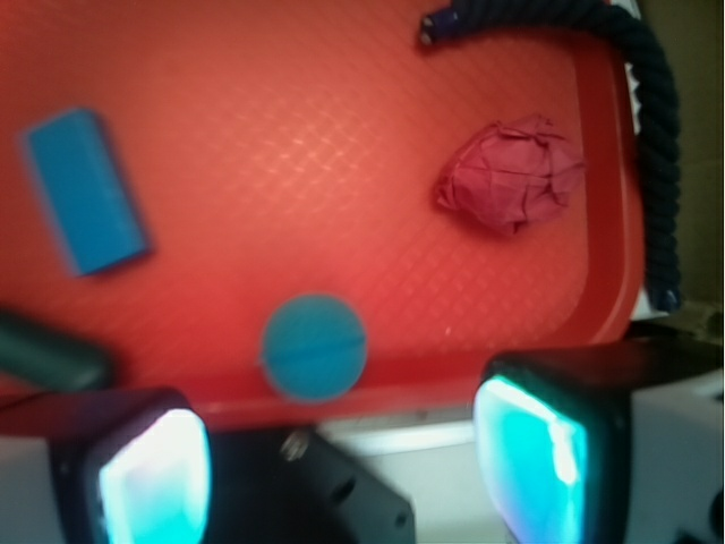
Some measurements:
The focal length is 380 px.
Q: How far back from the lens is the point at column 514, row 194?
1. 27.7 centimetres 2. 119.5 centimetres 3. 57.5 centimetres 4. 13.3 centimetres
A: 4
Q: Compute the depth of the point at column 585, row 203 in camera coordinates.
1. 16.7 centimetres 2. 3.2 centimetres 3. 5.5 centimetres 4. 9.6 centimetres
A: 1
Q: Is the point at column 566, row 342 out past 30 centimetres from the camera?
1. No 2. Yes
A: 1
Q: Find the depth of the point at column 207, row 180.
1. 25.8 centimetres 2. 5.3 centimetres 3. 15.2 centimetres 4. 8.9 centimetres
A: 3
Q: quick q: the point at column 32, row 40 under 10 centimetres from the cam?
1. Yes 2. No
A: 2
